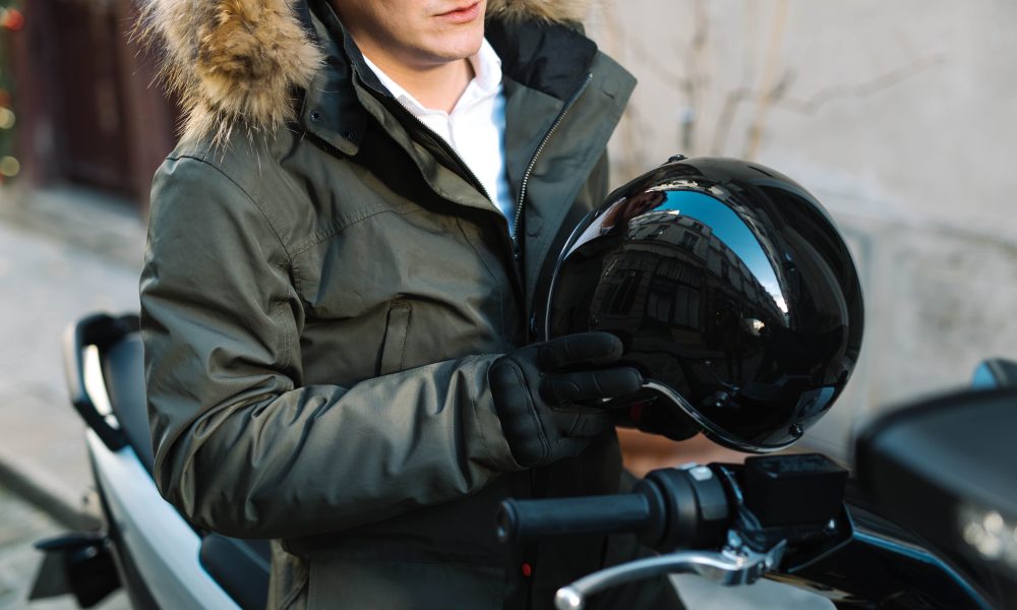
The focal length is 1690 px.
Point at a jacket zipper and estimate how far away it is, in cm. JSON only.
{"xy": [534, 162], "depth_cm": 157.0}
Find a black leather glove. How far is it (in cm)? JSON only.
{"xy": [558, 393], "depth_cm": 130.2}
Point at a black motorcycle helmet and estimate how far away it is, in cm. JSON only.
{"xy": [717, 297], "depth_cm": 124.8}
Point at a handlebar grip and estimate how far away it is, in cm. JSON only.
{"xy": [575, 515], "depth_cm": 117.1}
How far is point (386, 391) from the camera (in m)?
1.420
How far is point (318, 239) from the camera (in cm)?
144.5
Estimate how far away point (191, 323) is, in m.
1.383
